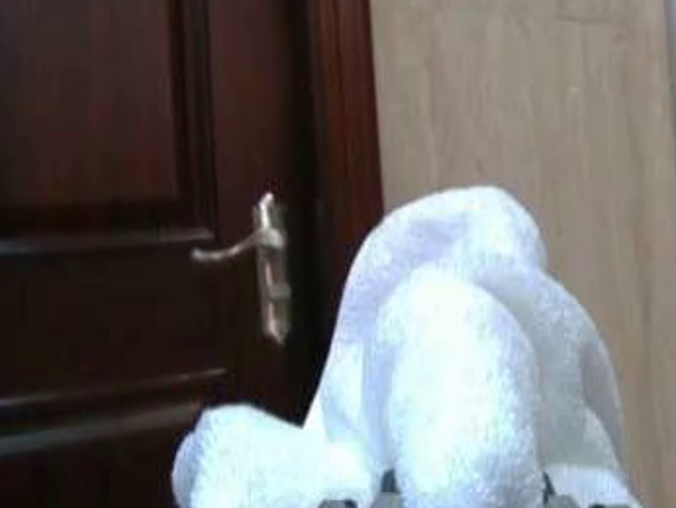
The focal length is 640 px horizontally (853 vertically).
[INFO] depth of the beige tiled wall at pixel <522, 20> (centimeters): 89.2
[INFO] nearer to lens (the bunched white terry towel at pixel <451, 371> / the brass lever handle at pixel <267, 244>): bunched white terry towel
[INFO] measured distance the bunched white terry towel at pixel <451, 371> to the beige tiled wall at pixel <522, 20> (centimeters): 78.7
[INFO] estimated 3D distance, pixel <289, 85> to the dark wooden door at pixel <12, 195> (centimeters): 34.8
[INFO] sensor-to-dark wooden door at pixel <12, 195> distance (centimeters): 82.1
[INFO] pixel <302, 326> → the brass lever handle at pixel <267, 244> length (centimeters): 9.5
